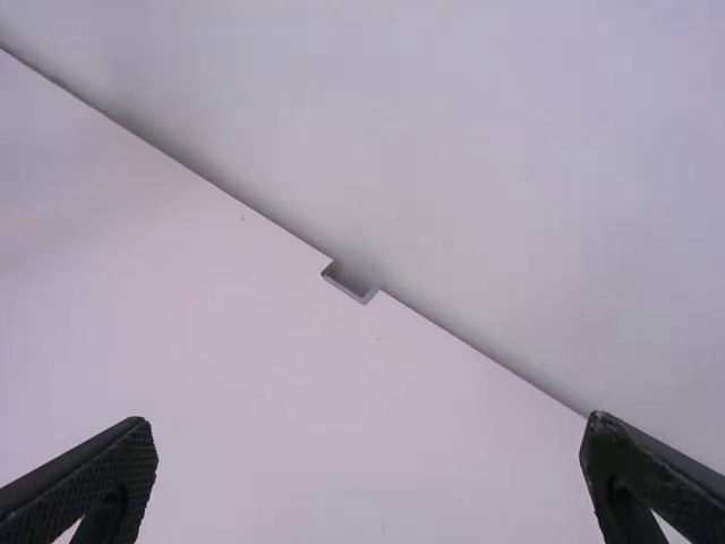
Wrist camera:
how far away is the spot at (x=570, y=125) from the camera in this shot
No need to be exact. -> Maybe 13 inches.
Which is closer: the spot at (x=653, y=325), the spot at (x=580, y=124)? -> It looks like the spot at (x=580, y=124) is nearer.
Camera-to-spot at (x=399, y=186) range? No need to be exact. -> That's 17 inches.
